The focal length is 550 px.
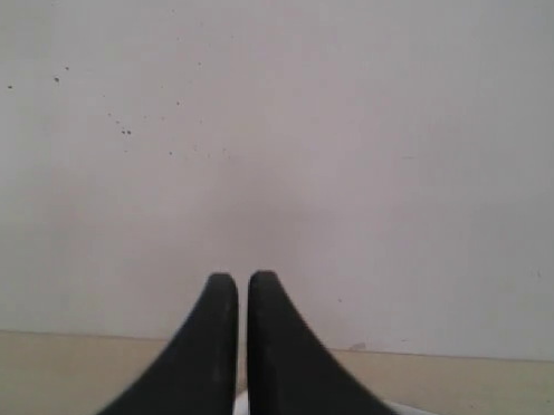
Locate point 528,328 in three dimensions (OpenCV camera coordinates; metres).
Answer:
(0.281, 0.134, 0.652)

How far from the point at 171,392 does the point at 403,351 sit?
68.0 cm

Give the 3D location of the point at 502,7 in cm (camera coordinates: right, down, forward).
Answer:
(21.8, -19.5, 53.7)

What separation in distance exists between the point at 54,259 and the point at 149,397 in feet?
2.762

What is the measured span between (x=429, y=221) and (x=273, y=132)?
0.207m

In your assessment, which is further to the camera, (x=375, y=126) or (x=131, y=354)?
(x=131, y=354)

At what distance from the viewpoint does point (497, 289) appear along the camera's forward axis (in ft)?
2.123

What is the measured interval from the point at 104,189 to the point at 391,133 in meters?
0.405

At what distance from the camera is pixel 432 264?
0.660 m

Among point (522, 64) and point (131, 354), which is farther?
point (131, 354)

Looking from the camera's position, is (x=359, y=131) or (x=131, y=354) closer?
(x=359, y=131)

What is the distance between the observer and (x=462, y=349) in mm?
688

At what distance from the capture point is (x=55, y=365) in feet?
2.639

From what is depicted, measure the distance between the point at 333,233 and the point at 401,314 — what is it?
0.128m

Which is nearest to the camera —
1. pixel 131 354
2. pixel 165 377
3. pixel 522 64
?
pixel 165 377

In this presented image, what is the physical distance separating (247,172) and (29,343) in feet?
1.593

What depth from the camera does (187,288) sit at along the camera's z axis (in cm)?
78.6

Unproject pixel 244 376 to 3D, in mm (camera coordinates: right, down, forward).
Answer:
(-6, 32, 108)

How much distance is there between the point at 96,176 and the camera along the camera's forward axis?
0.765m

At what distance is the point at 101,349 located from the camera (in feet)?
2.737

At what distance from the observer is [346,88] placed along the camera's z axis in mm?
612

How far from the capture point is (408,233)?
0.655 meters

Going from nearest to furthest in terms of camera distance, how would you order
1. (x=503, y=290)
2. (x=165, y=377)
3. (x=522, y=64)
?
(x=165, y=377) → (x=522, y=64) → (x=503, y=290)
